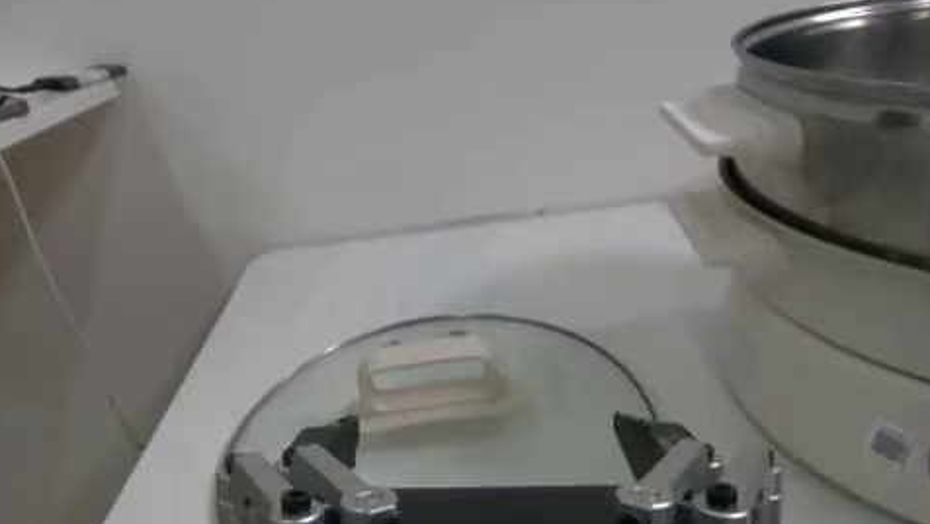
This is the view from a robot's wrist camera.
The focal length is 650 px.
| width of the cream handle | 54 mm |
